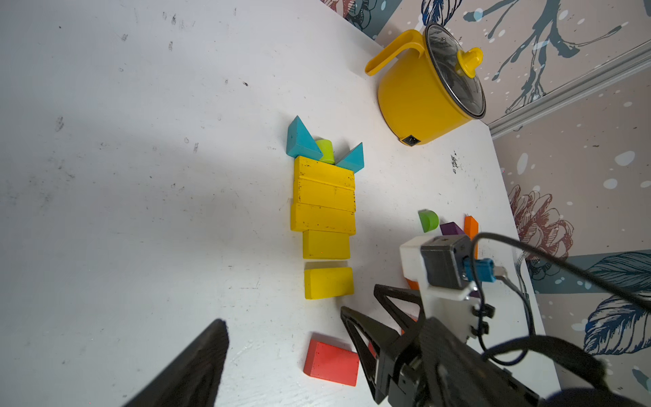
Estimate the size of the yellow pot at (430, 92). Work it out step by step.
Actual span ~ 16.8 cm
Edges: (408, 30), (453, 129)
Span in pixels = sqrt((453 - 408)**2 + (129 - 30)**2) = 109 px
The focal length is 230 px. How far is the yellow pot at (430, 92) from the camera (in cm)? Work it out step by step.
Distance from the camera = focal length * actual span / span in pixels = 230 * 16.8 / 109 = 35.4 cm
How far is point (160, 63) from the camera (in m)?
0.245
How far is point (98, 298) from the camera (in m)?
0.171
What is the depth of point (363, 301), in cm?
30.2
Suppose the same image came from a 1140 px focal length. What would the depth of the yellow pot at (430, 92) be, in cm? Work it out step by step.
Distance from the camera = focal length * actual span / span in pixels = 1140 * 16.8 / 109 = 175.7 cm
